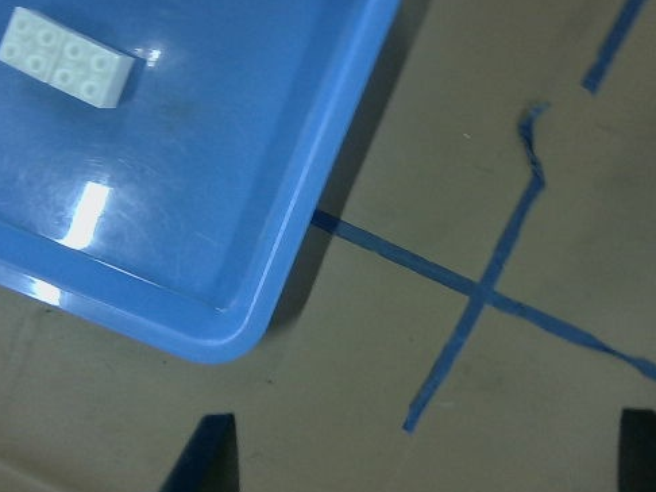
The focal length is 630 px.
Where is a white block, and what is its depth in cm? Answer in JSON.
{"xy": [38, 46], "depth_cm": 35.1}
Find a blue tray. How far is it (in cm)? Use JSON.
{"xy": [151, 215], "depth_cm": 38.3}
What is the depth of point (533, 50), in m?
0.357
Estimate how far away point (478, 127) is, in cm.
36.5
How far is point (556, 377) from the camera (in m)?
0.385
